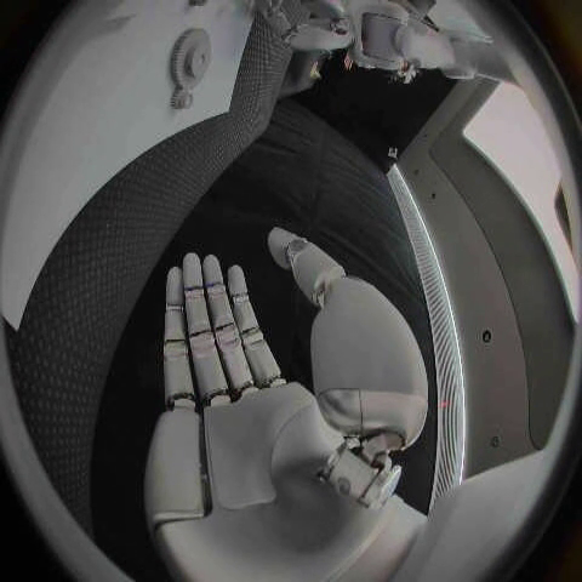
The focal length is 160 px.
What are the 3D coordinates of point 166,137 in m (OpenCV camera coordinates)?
(-0.147, -0.151, 0.135)

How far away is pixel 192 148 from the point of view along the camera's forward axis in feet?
0.664

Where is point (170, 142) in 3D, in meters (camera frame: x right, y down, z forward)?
(-0.151, -0.155, 0.148)

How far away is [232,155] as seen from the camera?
0.386 meters

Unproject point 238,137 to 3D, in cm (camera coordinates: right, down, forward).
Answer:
(-13.0, -33.2, 36.0)

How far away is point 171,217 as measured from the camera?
23.2 centimetres

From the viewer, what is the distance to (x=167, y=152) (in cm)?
15.3

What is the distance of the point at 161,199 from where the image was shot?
7.34 inches

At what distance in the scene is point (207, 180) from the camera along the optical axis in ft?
1.034

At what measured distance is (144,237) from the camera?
0.583 feet

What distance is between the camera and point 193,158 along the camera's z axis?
219 mm

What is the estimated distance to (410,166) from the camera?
1672 mm
